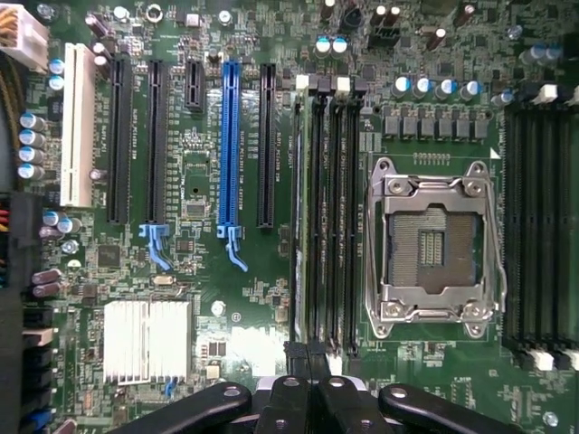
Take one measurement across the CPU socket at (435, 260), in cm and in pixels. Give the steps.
Physical span ≈ 8.3 cm
Edge pixels: (435, 176), (435, 321)
Apparent span = 321 - 176 = 145 px
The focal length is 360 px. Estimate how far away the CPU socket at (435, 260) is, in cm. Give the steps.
Distance from the camera = focal length · physical span / apparent span = 360 · 8.3 / 145 = 20.6 cm
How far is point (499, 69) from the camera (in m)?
0.211
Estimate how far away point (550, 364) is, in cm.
19.1
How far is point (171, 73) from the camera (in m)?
0.203
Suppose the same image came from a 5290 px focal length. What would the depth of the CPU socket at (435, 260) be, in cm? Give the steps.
Distance from the camera = focal length · physical span / apparent span = 5290 · 8.3 / 145 = 302.8 cm
